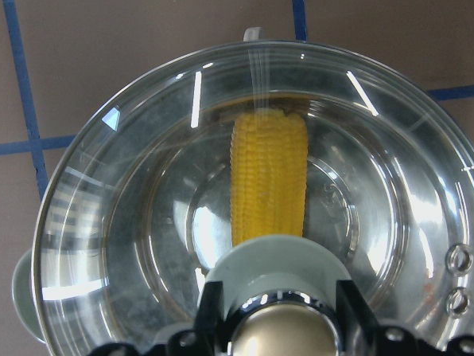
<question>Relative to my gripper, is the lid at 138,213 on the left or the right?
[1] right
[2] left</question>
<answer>2</answer>
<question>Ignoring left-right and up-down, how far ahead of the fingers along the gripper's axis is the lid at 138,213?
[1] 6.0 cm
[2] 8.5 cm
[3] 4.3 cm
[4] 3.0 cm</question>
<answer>2</answer>
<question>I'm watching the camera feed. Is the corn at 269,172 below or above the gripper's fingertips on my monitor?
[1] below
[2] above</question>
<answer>2</answer>
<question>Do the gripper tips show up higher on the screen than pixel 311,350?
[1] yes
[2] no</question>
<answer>1</answer>
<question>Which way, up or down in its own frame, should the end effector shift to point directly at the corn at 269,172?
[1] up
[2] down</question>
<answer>1</answer>
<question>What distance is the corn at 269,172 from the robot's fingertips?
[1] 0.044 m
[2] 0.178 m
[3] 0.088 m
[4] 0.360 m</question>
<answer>3</answer>
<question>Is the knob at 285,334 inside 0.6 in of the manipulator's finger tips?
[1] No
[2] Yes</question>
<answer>1</answer>
